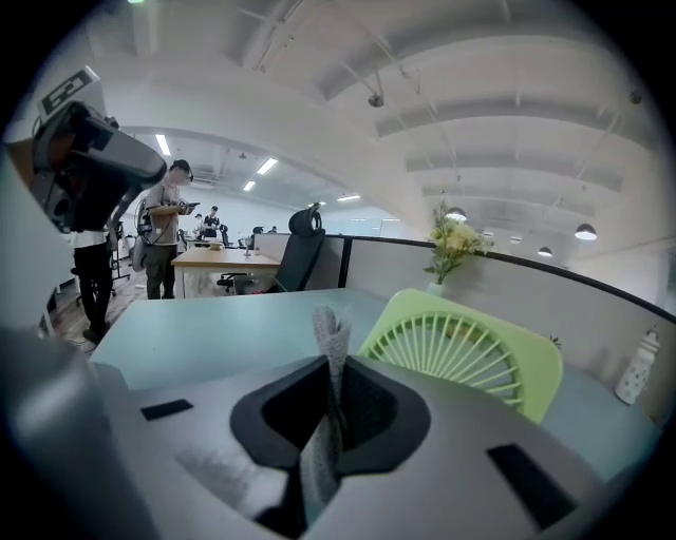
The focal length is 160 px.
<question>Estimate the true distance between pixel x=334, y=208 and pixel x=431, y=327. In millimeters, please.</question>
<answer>5634</answer>
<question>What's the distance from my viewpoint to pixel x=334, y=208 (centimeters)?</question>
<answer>522.8</answer>
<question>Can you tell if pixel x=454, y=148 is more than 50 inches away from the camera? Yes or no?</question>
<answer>Yes.</answer>
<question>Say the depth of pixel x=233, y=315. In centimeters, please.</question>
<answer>30.9</answer>
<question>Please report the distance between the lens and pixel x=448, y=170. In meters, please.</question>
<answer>3.038</answer>
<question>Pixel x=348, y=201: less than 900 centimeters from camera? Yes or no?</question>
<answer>Yes.</answer>
